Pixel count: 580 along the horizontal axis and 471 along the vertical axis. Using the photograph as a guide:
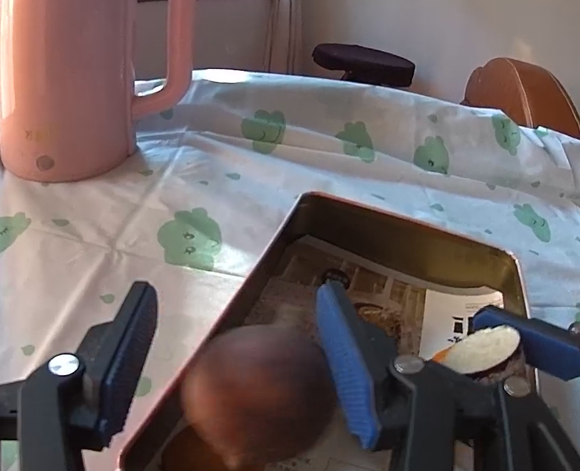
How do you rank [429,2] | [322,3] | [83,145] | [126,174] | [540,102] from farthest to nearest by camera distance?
[322,3] > [429,2] > [540,102] > [126,174] > [83,145]

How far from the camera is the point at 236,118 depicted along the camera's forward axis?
37.5 cm

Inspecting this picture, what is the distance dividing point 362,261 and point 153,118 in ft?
0.89

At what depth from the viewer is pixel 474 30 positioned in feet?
6.50

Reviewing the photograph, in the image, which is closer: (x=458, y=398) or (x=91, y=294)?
(x=458, y=398)

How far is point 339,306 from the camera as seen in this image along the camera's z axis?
0.11 metres

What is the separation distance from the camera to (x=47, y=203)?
256 mm

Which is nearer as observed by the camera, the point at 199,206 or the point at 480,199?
the point at 199,206

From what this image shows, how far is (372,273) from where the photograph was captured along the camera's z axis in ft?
0.83

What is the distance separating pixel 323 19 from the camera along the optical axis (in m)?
2.24

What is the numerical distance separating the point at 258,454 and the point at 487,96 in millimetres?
1904

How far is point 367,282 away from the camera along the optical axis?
0.805 feet

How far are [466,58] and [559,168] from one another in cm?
214.0

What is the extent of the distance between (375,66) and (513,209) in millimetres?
1732

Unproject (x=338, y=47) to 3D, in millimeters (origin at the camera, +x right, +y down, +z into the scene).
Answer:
(318, -1102, 2074)

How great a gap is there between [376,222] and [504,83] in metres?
1.55

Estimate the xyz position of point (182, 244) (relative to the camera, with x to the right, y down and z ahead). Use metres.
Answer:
(-0.071, 0.006, 0.248)

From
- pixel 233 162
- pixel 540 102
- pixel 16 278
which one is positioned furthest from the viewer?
pixel 540 102

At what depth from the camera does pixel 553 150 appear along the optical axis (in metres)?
0.41

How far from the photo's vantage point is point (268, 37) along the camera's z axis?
6.999 ft

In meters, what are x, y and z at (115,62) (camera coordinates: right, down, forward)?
(-0.145, -0.145, 0.275)

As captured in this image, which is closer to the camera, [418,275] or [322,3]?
[418,275]

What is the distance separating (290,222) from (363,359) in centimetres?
14.6
